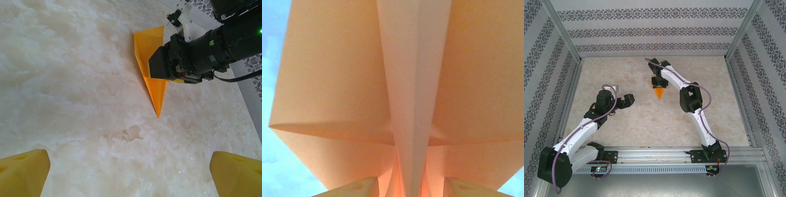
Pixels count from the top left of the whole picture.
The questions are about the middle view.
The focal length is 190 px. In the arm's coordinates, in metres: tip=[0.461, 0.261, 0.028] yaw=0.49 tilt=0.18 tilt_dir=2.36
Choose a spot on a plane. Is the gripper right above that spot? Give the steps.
Plane: at (486, 70)
Where the gripper would land: (411, 186)
Error right in the picture ≈ 0.030 m
Error up in the picture ≈ 0.056 m
Picture right, in the arm's axes = (cos(yaw), sin(yaw)) = (cos(0.49), sin(0.49)) = (0.882, 0.471)
Picture up, in the arm's axes = (-sin(yaw), cos(yaw)) = (-0.471, 0.882)
Move = error right × picture right + error up × picture up = 0.030 × (0.882, 0.471) + 0.056 × (-0.471, 0.882) = (0.000, 0.064) m
Target = tip + move = (0.461, 0.261) + (0.000, 0.064) = (0.461, 0.325) m
Length of the move = √(0.000² + 0.064²) = 0.064 m
Lined up (within 0.02 m)? 0.064 ≥ 0.02, so no
